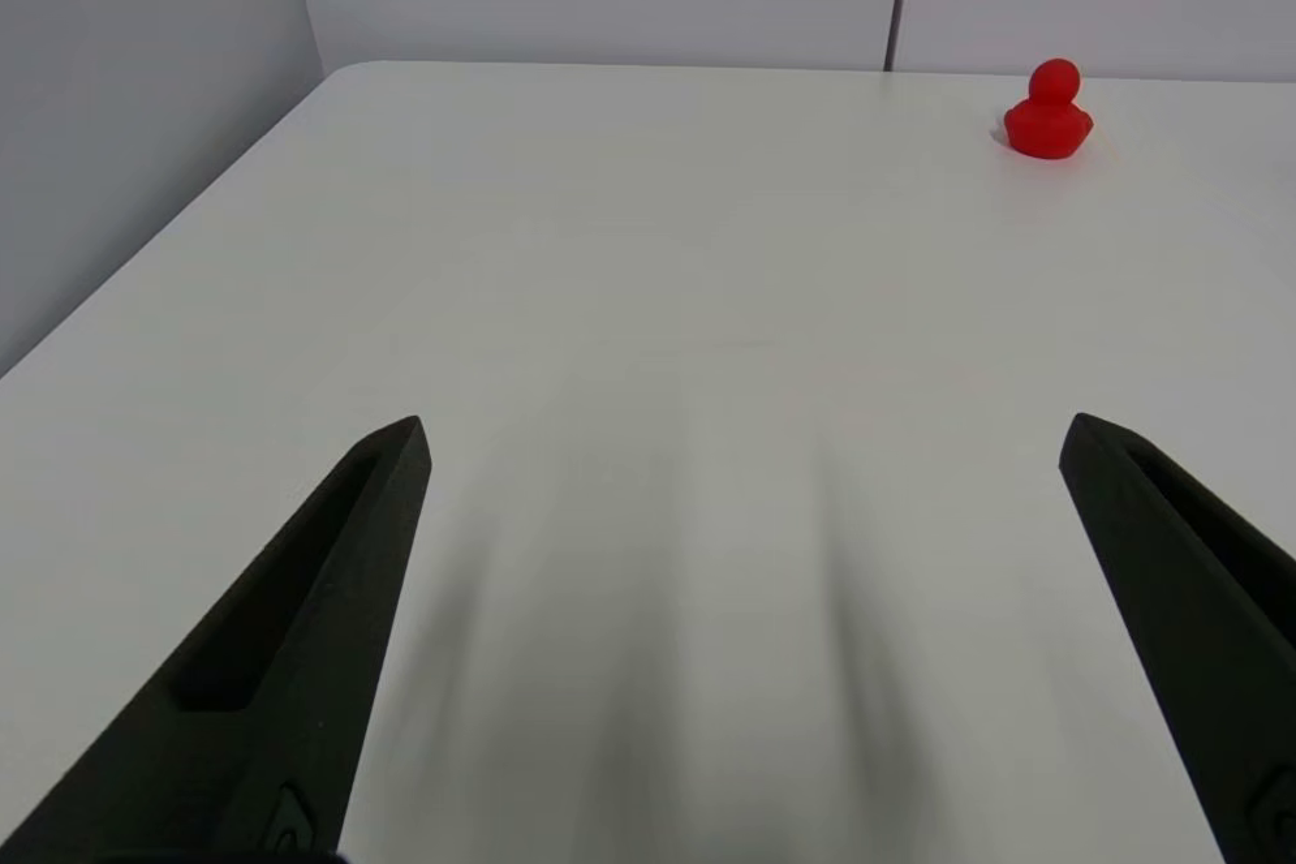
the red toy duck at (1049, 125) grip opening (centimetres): 3.8
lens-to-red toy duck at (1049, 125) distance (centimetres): 45.5
